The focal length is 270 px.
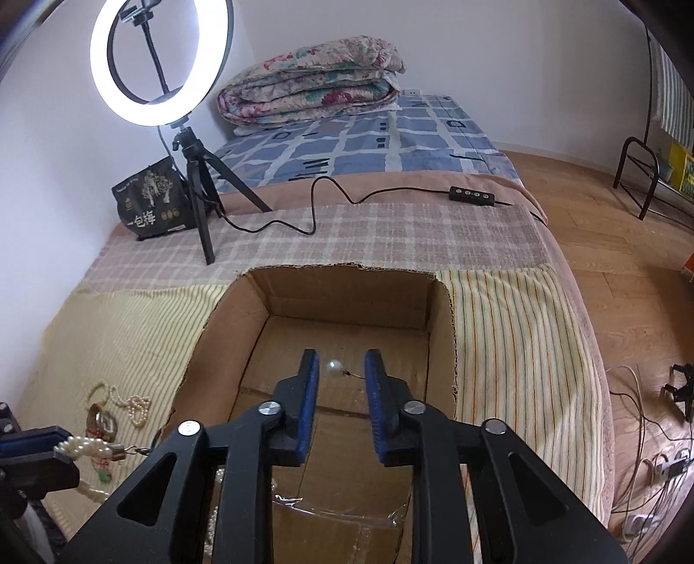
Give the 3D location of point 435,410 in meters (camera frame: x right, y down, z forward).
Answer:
(0.029, 0.038, 0.074)

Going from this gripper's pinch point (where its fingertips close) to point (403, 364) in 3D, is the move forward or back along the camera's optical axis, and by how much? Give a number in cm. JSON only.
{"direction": "forward", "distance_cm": 7.0}

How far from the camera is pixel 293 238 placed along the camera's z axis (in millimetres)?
347

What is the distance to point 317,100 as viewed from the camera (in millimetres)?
822

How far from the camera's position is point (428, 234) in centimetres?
30.5

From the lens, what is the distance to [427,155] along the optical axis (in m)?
0.496

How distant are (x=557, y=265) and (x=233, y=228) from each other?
46.5 cm

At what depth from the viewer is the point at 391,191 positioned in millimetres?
383

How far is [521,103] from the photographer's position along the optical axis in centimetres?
93.1

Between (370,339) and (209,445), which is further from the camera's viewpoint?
(370,339)

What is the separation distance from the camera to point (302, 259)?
318mm

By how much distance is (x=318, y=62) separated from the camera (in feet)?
2.225

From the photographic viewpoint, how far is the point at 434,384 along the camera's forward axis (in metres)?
0.164

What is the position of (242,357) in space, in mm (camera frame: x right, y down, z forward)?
(-87, 60, 218)

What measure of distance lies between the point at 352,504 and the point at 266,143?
0.929 m

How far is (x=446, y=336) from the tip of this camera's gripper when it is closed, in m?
0.070

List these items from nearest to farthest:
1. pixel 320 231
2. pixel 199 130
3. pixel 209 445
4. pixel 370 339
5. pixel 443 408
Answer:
pixel 209 445 < pixel 443 408 < pixel 370 339 < pixel 320 231 < pixel 199 130

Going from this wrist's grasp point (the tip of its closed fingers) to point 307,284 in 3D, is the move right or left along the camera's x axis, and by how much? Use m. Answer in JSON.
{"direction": "left", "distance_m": 0.028}

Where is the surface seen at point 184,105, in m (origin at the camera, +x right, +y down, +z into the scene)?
(-0.193, -0.225, 0.229)

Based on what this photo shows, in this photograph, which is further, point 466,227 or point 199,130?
point 199,130

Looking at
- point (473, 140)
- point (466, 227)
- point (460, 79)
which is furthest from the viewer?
point (460, 79)

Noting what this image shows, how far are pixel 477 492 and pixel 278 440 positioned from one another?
59 millimetres

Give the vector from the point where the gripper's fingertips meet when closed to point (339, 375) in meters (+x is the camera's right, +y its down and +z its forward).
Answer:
(-0.002, 0.032, 0.074)

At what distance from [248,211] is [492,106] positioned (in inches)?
55.41

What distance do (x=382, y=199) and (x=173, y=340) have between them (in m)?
0.337

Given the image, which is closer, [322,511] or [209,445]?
[209,445]

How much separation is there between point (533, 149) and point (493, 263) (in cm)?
149.9
